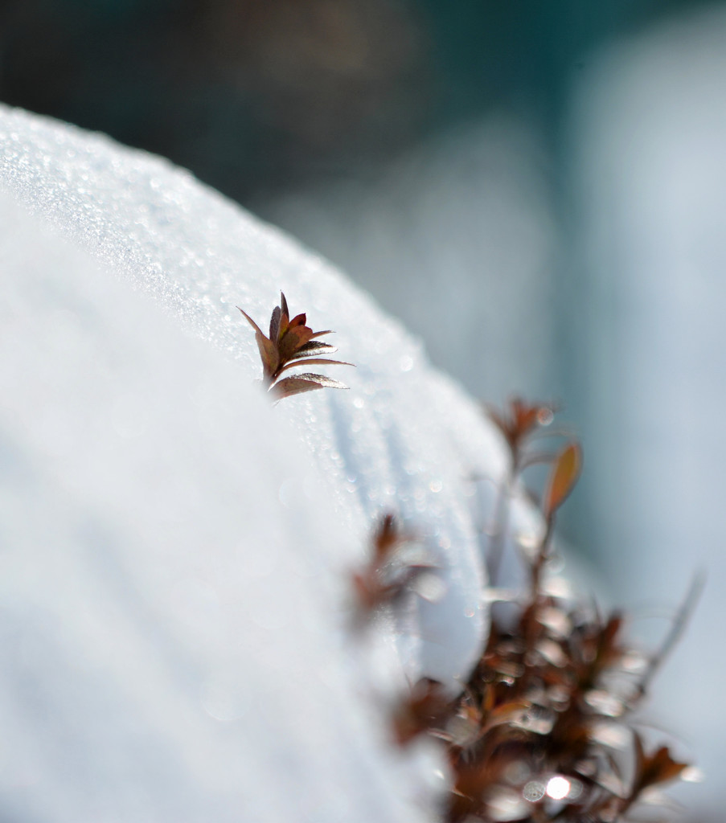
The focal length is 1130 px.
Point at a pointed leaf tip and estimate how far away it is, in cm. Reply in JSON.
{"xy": [562, 477], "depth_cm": 34.5}
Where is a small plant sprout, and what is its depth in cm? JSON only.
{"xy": [292, 353], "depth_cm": 27.4}
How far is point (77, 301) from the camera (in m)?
0.243
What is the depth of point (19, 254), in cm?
24.7
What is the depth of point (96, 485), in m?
0.222
